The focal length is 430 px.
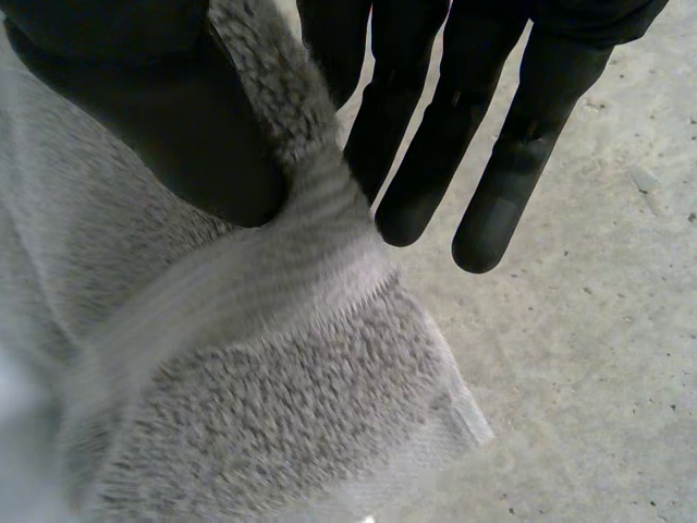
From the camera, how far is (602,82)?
1.849ft

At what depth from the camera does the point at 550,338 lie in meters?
0.596

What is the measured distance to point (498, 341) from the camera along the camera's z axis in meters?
0.619

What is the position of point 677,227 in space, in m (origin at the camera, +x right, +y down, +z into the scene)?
(0.425, -0.039, 0.542)

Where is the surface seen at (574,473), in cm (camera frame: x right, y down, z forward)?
(32.1, 30.1, 59.3)

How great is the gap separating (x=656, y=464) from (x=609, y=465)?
0.178 feet

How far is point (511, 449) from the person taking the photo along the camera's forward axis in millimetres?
618

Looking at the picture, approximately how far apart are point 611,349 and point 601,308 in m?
0.055

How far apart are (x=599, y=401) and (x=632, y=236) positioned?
0.741 feet

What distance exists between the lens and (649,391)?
1.833ft

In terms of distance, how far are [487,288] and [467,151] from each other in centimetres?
20.0

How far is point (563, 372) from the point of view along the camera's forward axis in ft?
1.942

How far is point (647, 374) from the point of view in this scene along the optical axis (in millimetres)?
559

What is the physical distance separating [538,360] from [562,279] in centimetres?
11.8

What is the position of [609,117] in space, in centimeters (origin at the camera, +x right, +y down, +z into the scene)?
(35.1, -18.7, 56.3)

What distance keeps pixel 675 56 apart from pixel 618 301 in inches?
12.53

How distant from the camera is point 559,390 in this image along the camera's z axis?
59.5 cm

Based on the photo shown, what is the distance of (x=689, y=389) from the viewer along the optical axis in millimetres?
544
